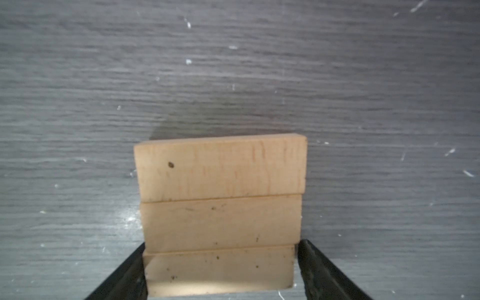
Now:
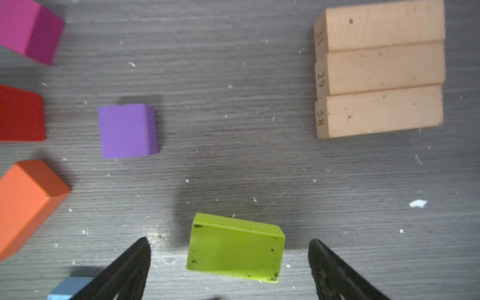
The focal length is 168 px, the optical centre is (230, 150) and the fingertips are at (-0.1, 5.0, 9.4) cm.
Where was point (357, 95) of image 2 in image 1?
[183, 255]
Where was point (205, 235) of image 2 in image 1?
out of view
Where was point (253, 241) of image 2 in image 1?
out of view
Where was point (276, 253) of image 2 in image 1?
out of view
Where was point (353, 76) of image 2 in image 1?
[176, 233]
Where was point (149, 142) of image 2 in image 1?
out of view
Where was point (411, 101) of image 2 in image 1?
[254, 263]
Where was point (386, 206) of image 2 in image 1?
out of view
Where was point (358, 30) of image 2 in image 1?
[181, 177]
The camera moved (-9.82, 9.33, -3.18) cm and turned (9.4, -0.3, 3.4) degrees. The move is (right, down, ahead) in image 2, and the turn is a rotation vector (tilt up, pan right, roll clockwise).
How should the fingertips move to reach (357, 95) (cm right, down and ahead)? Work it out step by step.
In image 1: (183, 255)
Lens distortion: small
Without the rotation = (183, 255) rotated by (-9.4, 0.3, -3.4) degrees = (186, 301)
Parallax in y = 301 - 95 = 206 px
Pixels from centre = 301 - 150 = 151 px
Depth = (focal length * move down - pixels from centre * move ahead) / parallax = (168 * 9.33 - 151 * (-3.18)) / 206 = (1567.44 - (-480.18)) / 206 = 2047.62 / 206 = 9.9 cm
Right of the camera ≈ 7.5 cm
Down from the camera ≈ -3.1 cm
From the fingertips = (right, down, depth) - fingertips = (7.5, -3.1, 9.9) - (-0.1, 5.0, 9.4) = (7.6, -8.1, 0.5) cm
Between the fingers? no
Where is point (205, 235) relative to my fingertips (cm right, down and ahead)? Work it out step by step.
In image 1: out of view, so can't triangulate
Depth by eye ≈ 10.5 cm
Right of the camera ≈ -1.6 cm
Down from the camera ≈ 5.0 cm
From the fingertips = (right, down, depth) - fingertips = (-1.6, 5.0, 10.5) - (-0.1, 5.0, 9.4) = (-1.5, 0.0, 1.1) cm
Between the fingers? maybe
